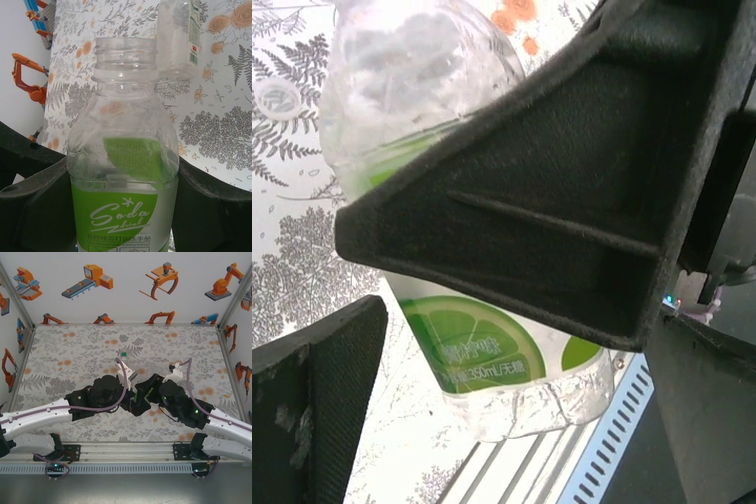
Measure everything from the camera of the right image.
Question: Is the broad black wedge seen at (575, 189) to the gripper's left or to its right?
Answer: right

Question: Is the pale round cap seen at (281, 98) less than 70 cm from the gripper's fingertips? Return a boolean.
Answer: true

